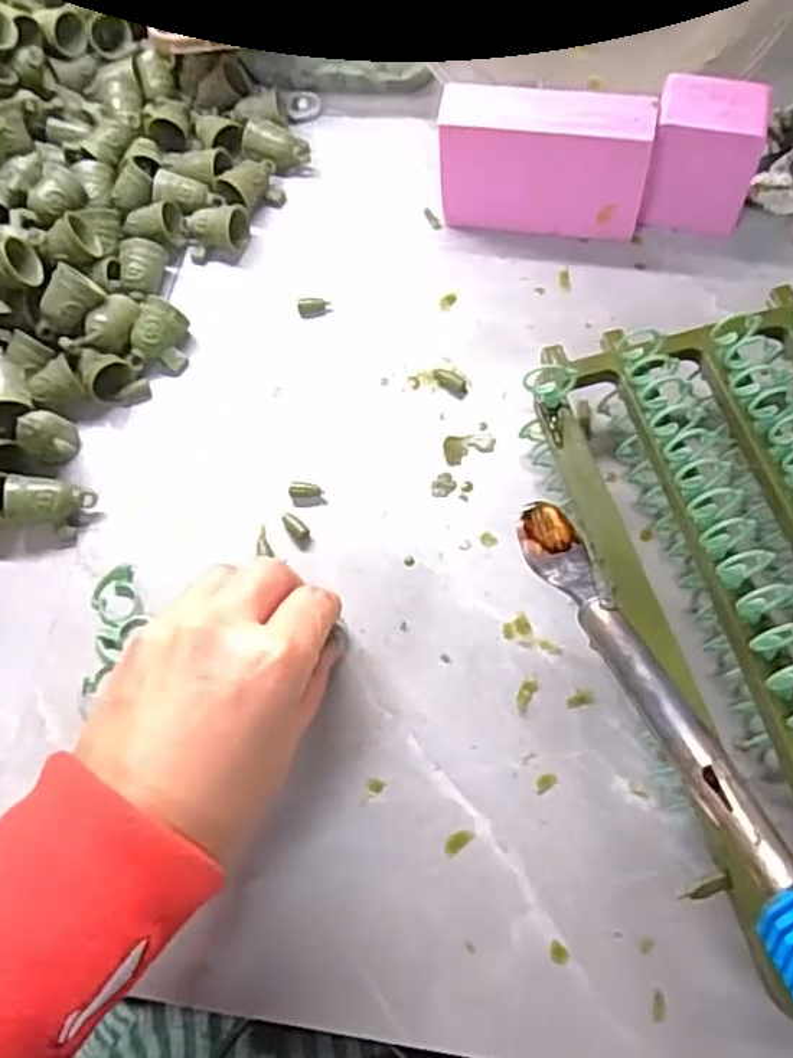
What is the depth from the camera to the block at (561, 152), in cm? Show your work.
Opposite edges: (439, 161), (651, 161)
Actual size parallel to the image plane ≈ 11.3 cm
Size in pixels = 651 − 439 = 212 px
Focal length ≈ 820 px
Depth = focal length × actual size ÷ size in pixels = 820 × 11.3 ÷ 212 = 43.7 cm
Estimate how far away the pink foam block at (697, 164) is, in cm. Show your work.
Opposite edges: (721, 78), (693, 232)
Actual size parallel to the image plane ≈ 8.3 cm
Size in pixels = √((721 − 693)² + (232 − 78)²) = 157 px
Depth = focal length × actual size ÷ size in pixels = 820 × 8.3 ÷ 157 = 43.4 cm
